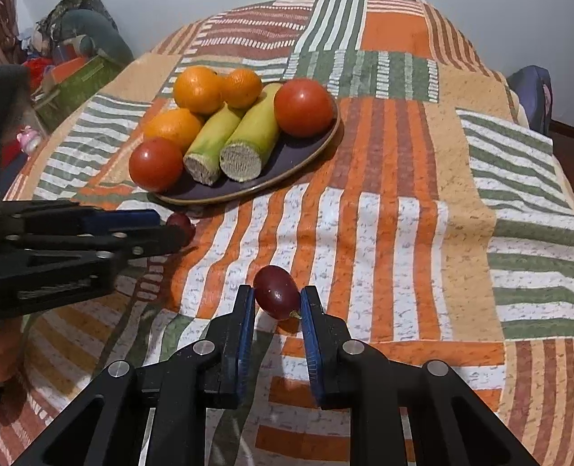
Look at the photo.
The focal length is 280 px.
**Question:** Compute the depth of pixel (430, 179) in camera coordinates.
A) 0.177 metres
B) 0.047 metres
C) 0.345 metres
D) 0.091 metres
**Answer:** A) 0.177 metres

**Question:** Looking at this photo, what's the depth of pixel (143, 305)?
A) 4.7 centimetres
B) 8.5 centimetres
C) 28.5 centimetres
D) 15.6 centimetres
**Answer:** D) 15.6 centimetres

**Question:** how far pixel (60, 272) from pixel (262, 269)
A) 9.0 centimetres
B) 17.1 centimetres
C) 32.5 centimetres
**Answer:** A) 9.0 centimetres

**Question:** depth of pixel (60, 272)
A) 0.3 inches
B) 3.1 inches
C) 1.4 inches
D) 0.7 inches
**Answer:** B) 3.1 inches

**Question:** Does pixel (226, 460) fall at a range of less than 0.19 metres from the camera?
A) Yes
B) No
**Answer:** A) Yes

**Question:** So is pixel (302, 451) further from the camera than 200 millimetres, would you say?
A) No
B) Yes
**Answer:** A) No

